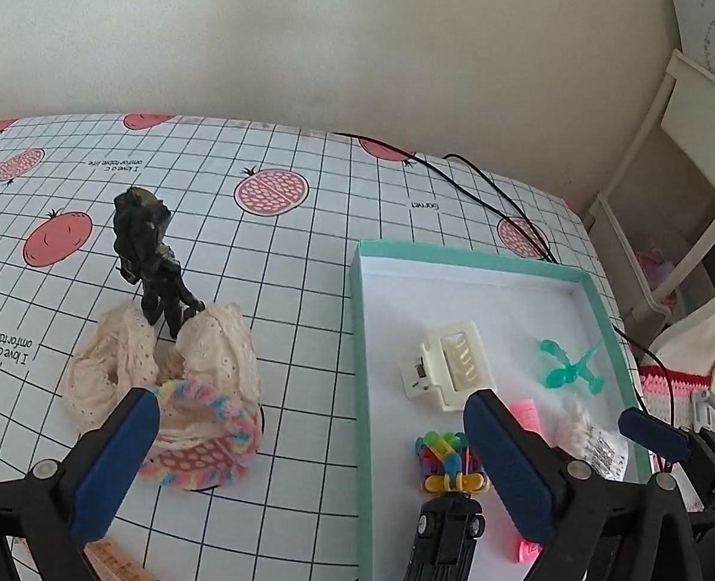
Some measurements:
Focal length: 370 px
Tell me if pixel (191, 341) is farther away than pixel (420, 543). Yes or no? Yes
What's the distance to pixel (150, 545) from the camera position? 0.138 m
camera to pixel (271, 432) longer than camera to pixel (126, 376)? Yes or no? Yes
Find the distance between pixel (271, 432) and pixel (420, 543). 0.108 m
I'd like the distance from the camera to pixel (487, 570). 0.154 m
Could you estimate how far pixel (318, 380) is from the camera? 0.226 m
